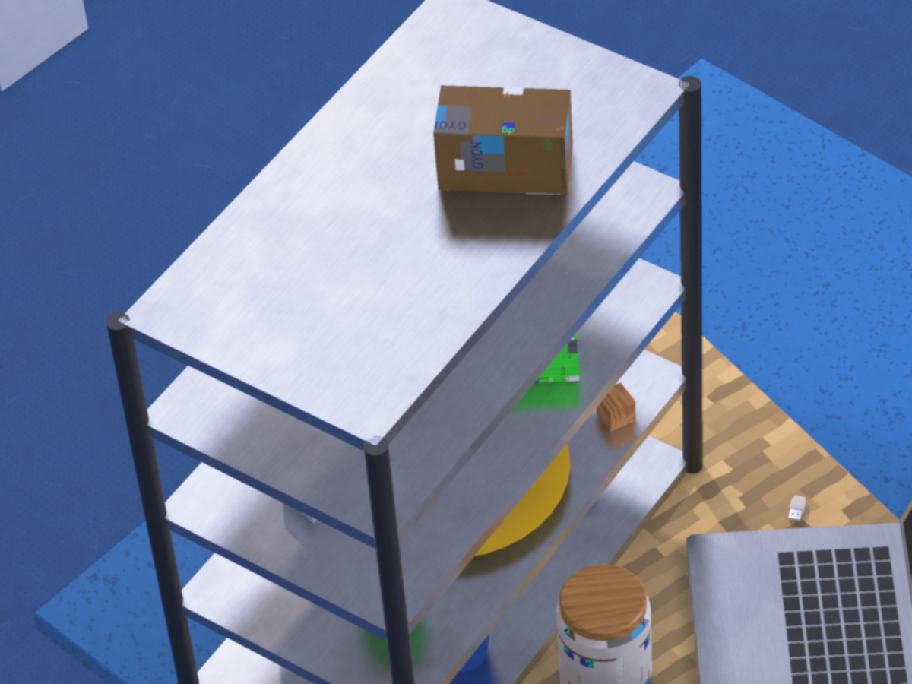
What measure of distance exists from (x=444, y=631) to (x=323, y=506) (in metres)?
0.286

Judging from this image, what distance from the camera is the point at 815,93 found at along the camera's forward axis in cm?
505.8

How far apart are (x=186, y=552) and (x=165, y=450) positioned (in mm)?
1220

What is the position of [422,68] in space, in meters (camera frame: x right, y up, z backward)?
(-0.030, 0.252, -3.115)

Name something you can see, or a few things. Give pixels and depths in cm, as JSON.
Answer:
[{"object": "jar", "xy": [604, 628], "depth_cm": 316.7}, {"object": "block", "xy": [617, 408], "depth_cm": 331.2}]

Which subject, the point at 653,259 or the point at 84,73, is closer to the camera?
the point at 653,259

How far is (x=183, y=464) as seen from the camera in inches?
182.73

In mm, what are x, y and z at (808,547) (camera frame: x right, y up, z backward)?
(354, -206, -3392)

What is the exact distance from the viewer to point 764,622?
333.3 cm

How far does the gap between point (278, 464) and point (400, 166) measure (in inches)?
11.45

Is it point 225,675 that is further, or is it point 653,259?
point 653,259

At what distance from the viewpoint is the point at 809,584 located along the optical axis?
3360mm

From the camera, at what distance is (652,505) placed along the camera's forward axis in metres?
3.435

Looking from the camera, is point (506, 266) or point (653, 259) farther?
point (653, 259)

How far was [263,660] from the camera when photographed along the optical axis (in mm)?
3332

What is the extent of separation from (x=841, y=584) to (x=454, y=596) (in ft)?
1.359

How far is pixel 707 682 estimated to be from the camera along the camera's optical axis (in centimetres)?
328.9

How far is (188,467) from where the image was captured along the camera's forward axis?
15.214ft
